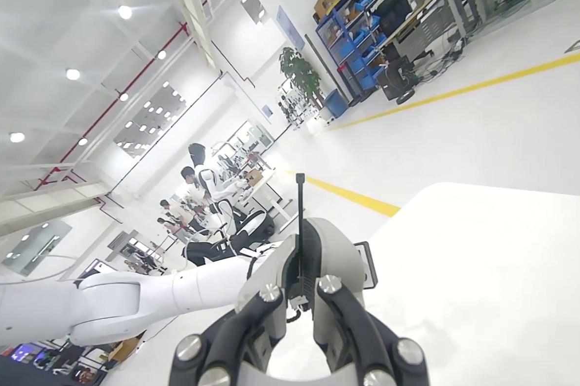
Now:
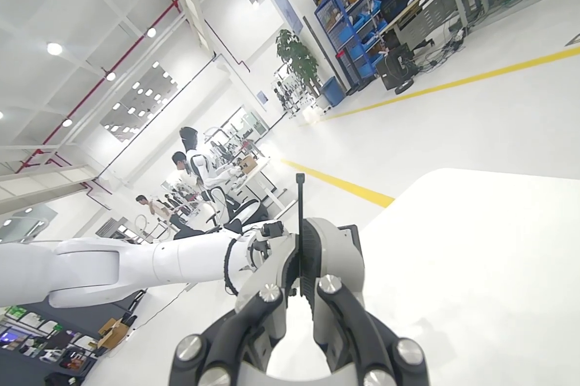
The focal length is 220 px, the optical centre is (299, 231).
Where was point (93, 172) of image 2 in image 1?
[107, 187]
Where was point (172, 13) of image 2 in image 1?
[181, 37]
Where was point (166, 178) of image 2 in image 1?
[175, 191]
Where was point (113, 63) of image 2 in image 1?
[126, 84]
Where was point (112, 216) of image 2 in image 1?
[123, 229]
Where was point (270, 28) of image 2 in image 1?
[273, 46]
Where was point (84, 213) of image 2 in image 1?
[97, 227]
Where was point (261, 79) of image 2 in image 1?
[265, 94]
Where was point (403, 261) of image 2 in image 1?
[404, 276]
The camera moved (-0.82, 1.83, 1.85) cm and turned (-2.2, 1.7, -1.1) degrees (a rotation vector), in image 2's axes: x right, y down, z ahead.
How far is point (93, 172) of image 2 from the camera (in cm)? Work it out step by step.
In image 1: (107, 187)
Lens distortion: small
Corrected for the turn = (107, 187) rotated by (2.2, -1.7, 1.1) degrees = (94, 173)
Disparity in x = 94 − 93 = 1 px, too small to triangulate
Depth ≈ 539.3 cm
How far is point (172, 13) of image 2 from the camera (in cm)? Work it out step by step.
In image 1: (181, 37)
Lens distortion: small
Corrected for the turn = (181, 37) rotated by (2.2, -1.7, 1.1) degrees = (172, 16)
Disparity in y = 16 − 13 = 3 px, too small to triangulate
Depth ≈ 471.6 cm
